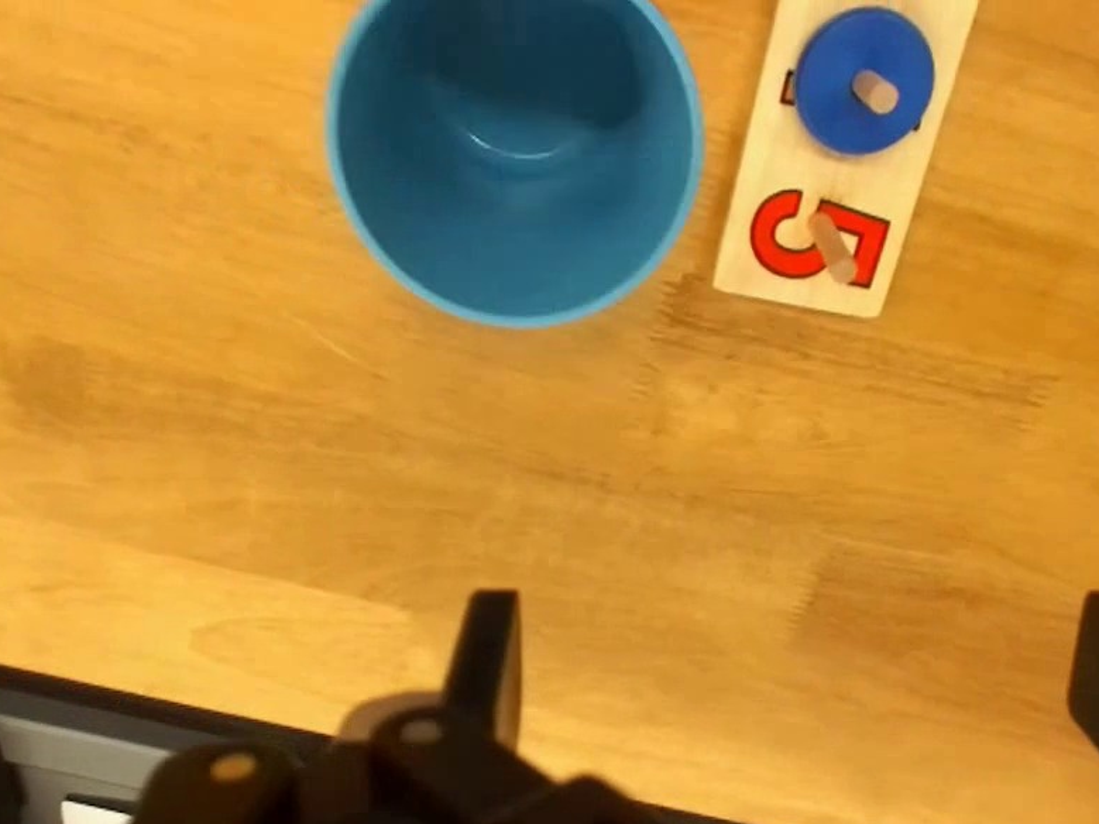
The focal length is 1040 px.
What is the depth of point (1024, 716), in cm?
41.2
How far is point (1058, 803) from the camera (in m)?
0.43
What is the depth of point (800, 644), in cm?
40.0
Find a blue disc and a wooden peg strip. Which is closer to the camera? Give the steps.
Blue disc: pixel (841, 120), depth ≈ 29.2 cm
Wooden peg strip: pixel (799, 275), depth ≈ 32.2 cm
Comparison: 29.2 < 32.2
Closer: blue disc
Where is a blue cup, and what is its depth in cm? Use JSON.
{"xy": [525, 241], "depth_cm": 29.4}
